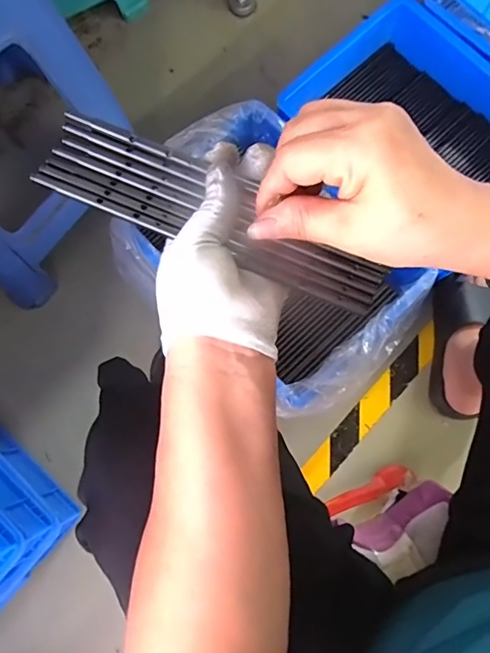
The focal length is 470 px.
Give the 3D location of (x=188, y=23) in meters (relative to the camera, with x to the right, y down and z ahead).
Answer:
(-0.108, -0.581, 0.908)

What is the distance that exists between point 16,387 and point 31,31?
1.714 ft

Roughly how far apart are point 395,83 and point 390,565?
747 mm

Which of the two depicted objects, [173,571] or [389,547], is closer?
[173,571]

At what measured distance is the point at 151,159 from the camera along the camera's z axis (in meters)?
0.297

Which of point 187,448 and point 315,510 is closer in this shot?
point 187,448

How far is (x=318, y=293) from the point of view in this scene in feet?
0.997

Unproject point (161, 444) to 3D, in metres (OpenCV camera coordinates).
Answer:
(-0.048, 0.067, 0.270)

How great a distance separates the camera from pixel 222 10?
36.40 inches

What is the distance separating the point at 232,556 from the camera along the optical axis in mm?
251

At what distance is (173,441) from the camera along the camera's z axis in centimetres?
26.1

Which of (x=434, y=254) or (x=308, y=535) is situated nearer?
(x=434, y=254)

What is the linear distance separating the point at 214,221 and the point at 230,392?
9.9cm

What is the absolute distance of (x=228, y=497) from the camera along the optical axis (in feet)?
0.834

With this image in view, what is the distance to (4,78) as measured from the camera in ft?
2.957

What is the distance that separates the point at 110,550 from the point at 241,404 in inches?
5.87

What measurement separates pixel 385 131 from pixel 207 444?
0.589 ft

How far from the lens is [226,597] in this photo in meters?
0.247

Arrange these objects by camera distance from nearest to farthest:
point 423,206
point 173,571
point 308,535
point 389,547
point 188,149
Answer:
point 423,206, point 173,571, point 308,535, point 389,547, point 188,149

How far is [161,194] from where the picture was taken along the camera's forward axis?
0.300m

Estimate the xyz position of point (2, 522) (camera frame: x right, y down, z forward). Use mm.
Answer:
(-285, 230, 554)

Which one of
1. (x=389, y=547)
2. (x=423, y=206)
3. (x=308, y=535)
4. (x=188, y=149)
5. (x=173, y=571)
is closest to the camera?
(x=423, y=206)

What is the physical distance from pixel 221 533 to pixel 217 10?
3.255 feet
